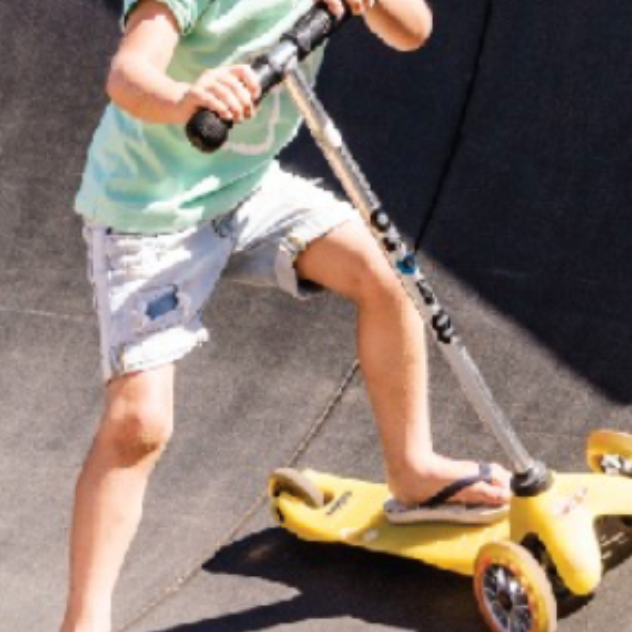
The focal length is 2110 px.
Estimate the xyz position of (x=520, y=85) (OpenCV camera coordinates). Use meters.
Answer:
(0.54, -0.62, 5.61)

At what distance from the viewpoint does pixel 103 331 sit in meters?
4.25

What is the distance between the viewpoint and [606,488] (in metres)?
4.48

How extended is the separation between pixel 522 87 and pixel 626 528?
59.6 inches

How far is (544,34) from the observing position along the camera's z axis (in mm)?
5596

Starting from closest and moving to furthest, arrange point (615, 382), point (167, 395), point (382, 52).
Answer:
point (167, 395)
point (615, 382)
point (382, 52)

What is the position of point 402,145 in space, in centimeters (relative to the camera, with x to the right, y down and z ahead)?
(24, -47, 579)

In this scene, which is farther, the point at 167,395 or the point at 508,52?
the point at 508,52

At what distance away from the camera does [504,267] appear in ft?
17.6

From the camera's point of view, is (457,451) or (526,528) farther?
(457,451)

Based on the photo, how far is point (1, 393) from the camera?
577 centimetres

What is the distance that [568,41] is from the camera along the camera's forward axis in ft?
18.2

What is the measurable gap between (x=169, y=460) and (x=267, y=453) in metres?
0.27

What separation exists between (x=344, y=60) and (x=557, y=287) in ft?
3.92

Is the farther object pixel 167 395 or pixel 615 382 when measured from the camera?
pixel 615 382

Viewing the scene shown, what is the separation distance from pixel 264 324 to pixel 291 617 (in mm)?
1217

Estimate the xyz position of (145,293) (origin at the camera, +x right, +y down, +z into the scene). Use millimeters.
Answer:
(-337, -45, 4216)

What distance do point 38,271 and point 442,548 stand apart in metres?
1.98

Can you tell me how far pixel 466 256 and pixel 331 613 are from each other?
1.21m

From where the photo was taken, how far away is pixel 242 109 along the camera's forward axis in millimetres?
3751

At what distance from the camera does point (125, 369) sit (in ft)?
13.7

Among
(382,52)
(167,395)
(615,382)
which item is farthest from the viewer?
(382,52)

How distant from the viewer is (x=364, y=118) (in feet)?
19.4
